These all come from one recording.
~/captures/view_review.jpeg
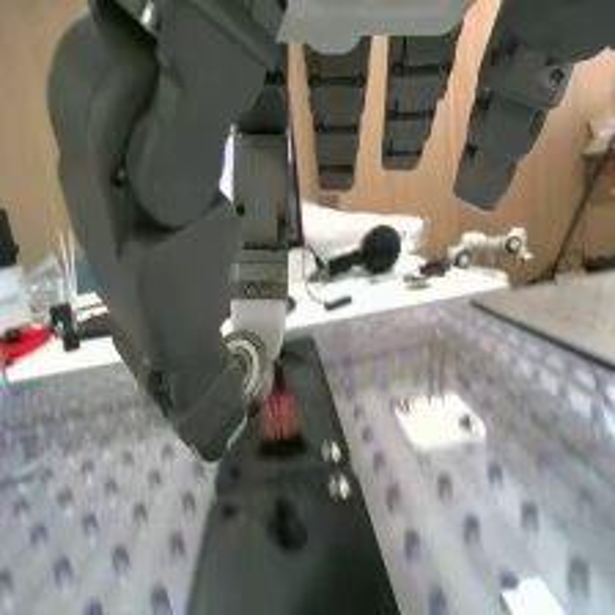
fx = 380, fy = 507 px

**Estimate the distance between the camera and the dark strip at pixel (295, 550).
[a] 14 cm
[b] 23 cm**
[a]

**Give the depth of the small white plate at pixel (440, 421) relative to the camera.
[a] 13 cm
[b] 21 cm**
[b]

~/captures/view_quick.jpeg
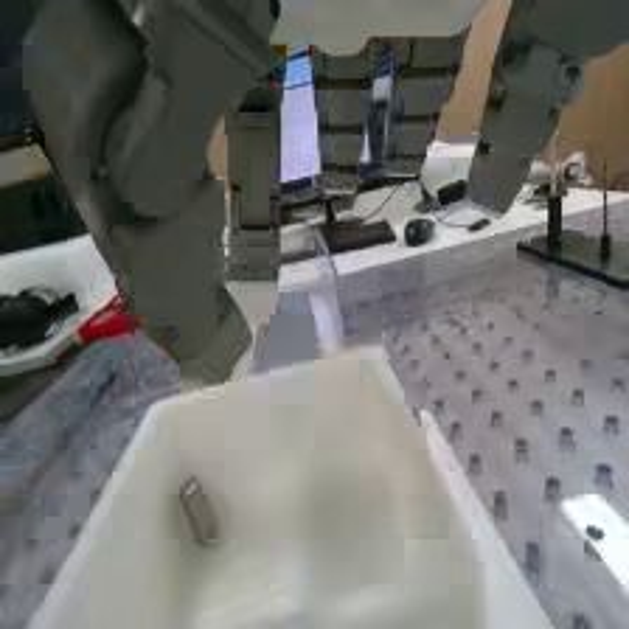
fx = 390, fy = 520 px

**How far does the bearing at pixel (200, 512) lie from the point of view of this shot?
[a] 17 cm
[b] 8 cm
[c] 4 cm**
[a]

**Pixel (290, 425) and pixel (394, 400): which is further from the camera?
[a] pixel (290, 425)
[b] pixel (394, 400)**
[a]

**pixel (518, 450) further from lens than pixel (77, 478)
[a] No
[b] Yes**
[a]

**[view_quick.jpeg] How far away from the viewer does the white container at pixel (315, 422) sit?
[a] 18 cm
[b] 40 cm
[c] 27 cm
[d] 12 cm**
[a]

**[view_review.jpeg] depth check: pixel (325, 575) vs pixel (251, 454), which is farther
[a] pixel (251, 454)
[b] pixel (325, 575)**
[a]

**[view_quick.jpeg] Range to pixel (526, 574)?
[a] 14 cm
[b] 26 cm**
[a]

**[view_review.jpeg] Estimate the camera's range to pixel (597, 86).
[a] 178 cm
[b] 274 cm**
[b]

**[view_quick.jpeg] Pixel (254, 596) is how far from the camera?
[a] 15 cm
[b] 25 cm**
[a]

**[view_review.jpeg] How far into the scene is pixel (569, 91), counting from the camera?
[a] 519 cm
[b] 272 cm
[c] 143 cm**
[b]

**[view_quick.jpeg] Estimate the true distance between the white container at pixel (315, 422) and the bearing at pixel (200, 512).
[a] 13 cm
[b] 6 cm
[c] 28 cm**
[b]

